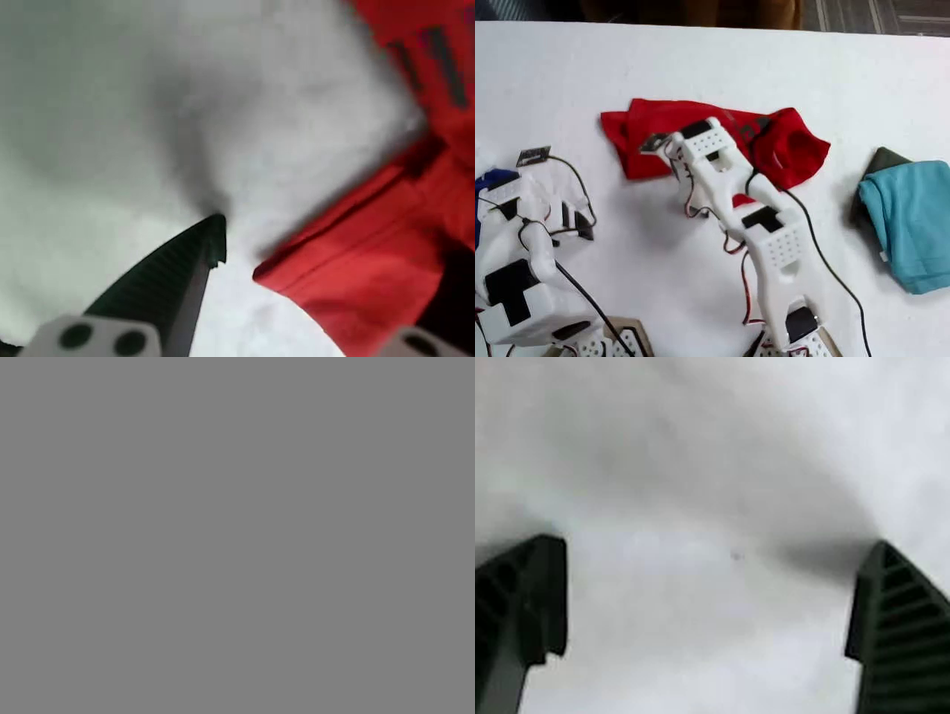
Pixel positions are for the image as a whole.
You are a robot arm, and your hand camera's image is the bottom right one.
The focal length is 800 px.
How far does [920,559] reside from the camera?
128 millimetres

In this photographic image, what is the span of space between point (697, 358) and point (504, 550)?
41mm

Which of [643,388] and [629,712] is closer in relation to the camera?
[643,388]

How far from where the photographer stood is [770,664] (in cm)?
13.7

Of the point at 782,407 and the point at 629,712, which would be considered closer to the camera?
the point at 782,407

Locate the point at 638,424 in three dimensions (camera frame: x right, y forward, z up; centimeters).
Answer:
(-1.0, 10.8, 1.5)

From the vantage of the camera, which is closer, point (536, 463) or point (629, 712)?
point (536, 463)

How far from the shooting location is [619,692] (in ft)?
0.448

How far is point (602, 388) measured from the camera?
0.105 m

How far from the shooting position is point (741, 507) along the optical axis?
119mm

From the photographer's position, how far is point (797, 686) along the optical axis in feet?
0.462

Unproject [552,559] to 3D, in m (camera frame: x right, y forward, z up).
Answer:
(-0.023, 0.116, -0.004)

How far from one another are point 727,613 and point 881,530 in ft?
0.087

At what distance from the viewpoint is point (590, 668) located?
13.3 centimetres

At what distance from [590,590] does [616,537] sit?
0.010m

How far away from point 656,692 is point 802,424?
53mm

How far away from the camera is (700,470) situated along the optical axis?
114 mm

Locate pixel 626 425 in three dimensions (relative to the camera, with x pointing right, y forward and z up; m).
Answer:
(-0.012, 0.108, 0.015)

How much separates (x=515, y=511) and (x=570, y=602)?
0.061ft

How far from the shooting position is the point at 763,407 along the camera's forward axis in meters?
0.110

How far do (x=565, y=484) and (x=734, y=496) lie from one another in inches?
0.96
